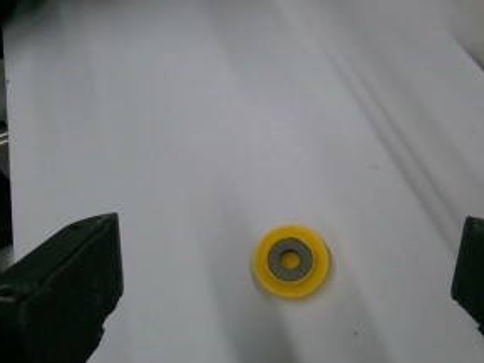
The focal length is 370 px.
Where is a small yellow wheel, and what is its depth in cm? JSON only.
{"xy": [292, 261], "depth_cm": 15.0}
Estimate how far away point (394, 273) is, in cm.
14.3
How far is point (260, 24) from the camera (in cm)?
21.5
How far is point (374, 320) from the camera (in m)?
0.14
